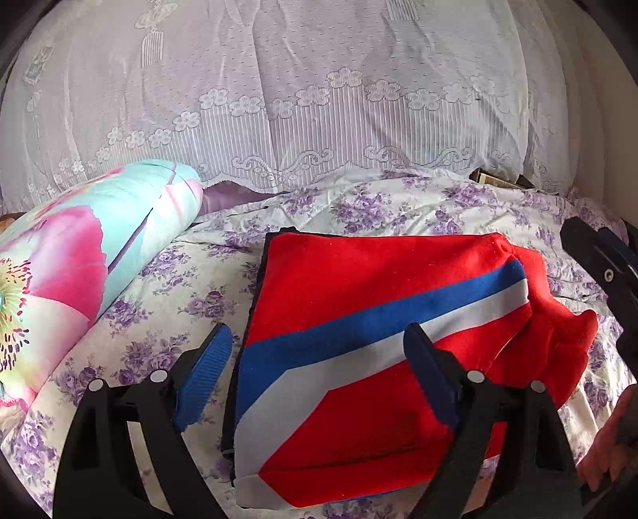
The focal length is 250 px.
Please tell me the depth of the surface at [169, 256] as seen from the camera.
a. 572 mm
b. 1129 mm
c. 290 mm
c
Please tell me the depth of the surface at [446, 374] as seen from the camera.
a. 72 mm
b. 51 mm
a
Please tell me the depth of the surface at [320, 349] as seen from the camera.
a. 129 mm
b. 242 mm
a
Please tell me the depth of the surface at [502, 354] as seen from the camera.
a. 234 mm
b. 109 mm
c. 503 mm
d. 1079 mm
b
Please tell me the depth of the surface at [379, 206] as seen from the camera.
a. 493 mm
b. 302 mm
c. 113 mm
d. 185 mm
b
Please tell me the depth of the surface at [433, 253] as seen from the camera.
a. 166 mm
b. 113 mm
a
